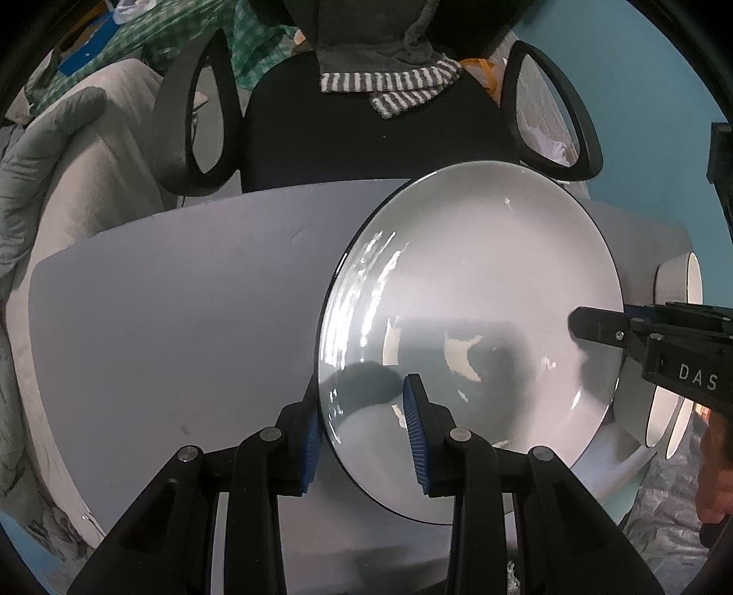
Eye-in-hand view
How far is the point at column 355, row 161 from where the picture was taken? Tell me briefly.

About 0.364 m.

Depth estimate for the point at column 475, row 176, please. Tell me briefly.

Estimated at 0.099 m.

Check if the point at column 183, row 329 is closer to camera than the point at column 398, row 457.

No.

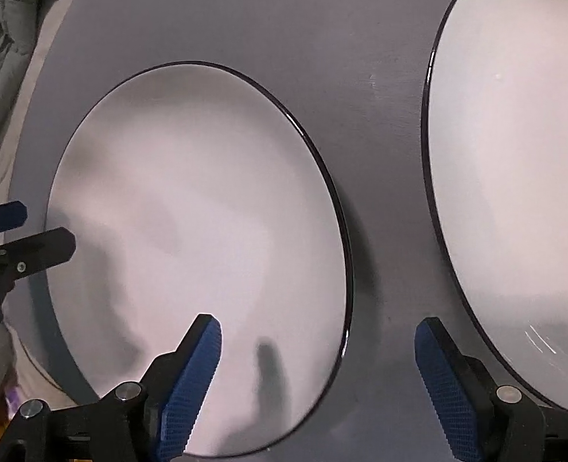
How far is the point at column 163, row 301 from where the picture was taken? Tell me briefly.

About 0.170 m.

Depth estimate for the point at column 476, row 95, please. Tell me briefly.

Estimated at 0.092 m.

Check if the point at column 74, row 412 is closer to camera than the point at column 168, row 187.

Yes.

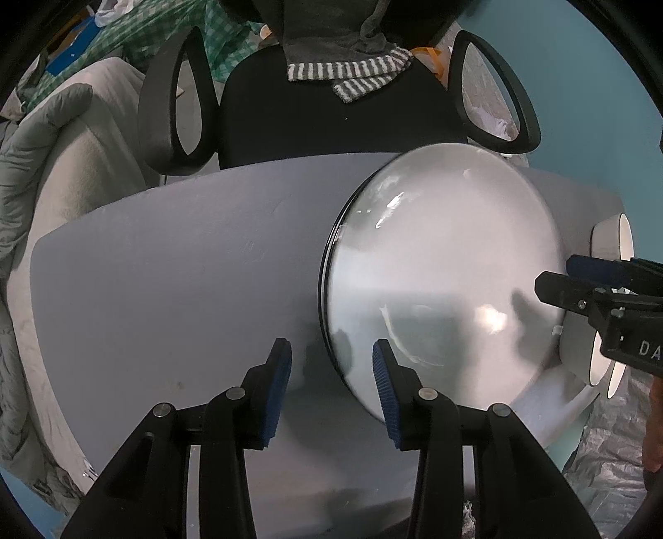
How far is the point at column 278, row 455 from where the picture was taken? Tell me briefly.

About 0.156 m.

Depth estimate for the point at column 458, row 273, please. Tell me briefly.

Estimated at 0.135 m.

Check if the point at column 243, row 130 is closer to camera than the point at column 432, row 421.

No.

